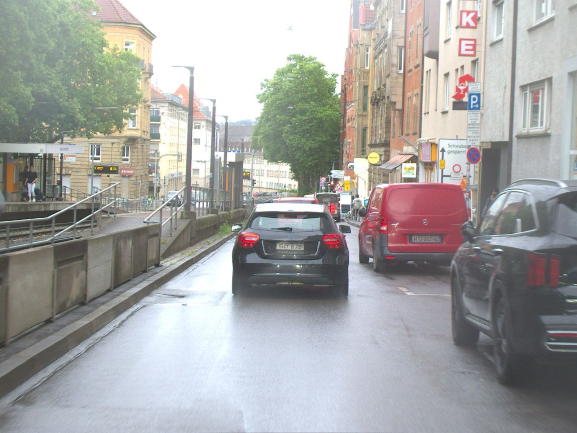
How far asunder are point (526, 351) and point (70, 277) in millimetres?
5756

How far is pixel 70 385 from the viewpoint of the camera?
10315 millimetres

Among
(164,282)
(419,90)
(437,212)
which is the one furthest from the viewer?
(419,90)

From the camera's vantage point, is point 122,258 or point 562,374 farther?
point 122,258

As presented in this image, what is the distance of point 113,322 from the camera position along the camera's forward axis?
1412 cm

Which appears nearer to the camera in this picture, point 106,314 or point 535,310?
point 535,310

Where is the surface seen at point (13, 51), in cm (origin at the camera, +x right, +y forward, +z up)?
(-1105, 4975, 660)

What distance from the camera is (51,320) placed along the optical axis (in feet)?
40.2

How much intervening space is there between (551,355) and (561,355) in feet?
0.23

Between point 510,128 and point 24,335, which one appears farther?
point 510,128

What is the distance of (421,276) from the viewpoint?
24.1 m

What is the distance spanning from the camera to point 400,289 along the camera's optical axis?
20626 mm

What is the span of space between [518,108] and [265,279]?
1892cm

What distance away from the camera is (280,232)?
17.9 m

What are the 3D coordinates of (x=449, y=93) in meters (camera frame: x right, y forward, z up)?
(6.53, 50.11, 4.94)

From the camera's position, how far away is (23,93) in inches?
2635

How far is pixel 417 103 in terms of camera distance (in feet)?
226

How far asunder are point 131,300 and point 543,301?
26.6ft

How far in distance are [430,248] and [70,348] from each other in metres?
13.8

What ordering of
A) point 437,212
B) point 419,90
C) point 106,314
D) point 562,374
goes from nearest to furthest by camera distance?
point 562,374 → point 106,314 → point 437,212 → point 419,90

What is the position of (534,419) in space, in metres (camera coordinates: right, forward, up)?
(1.83, 9.19, -1.50)

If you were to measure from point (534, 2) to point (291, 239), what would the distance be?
1857 centimetres

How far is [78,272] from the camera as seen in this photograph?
1372cm
